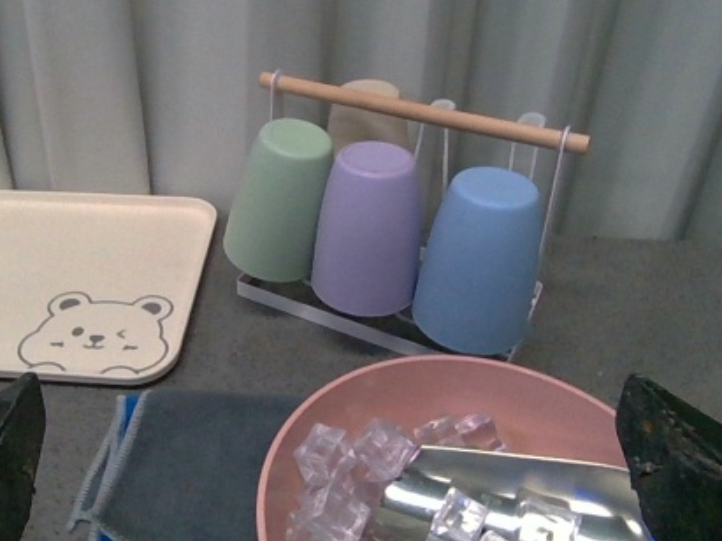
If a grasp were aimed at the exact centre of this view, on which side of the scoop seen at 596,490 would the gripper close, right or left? left
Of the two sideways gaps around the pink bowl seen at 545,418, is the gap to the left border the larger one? yes
